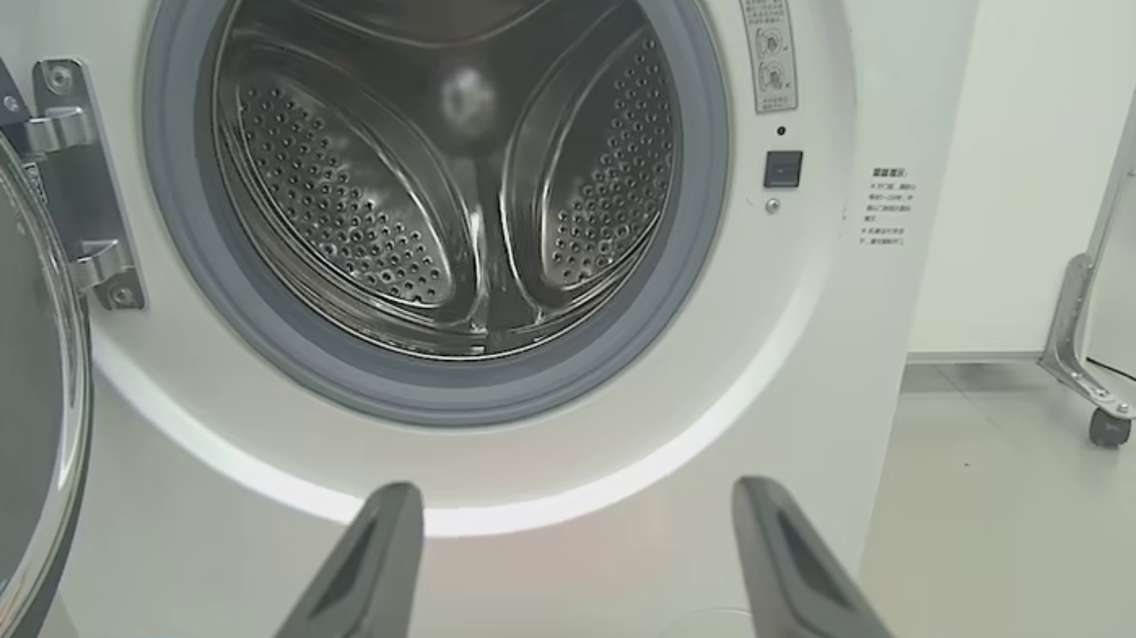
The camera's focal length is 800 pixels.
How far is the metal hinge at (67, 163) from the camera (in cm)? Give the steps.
Physical span ≈ 13.5 cm
Opposite edges: (41, 63), (105, 308)
Span in the image = √((105 − 41)² + (308 − 63)²) = 253 px
Distance = focal length × physical span / span in the image = 800 × 13.5 / 253 = 42.7 cm
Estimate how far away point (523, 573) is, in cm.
58.7
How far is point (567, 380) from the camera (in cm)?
50.8
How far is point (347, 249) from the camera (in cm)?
49.8
